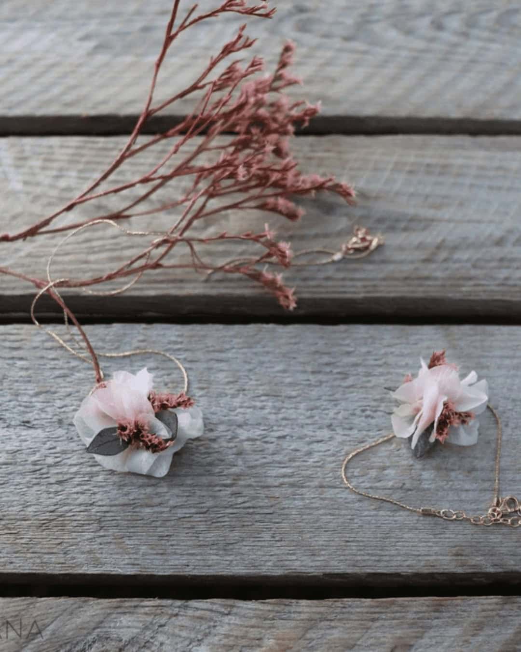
Is it more than 200 millimeters from the camera to the gray leaf at (107, 443)? True or false?
True
Is it more than 700 millimeters from the camera to the spot at pixel (372, 426)? True or false?
False
Is it more than 200 millimeters from the camera to the pink dried blossom cluster at (141, 436)? True or false?
True
Is it more than 300 millimeters from the camera to the pale pink petal at (428, 409)? True or false?
True
Is it more than 600 millimeters from the camera to the gold cord loop at (451, 514)? True or false?
False
Is it more than 300 millimeters from the camera to the spot at pixel (151, 157)? True or false?
True
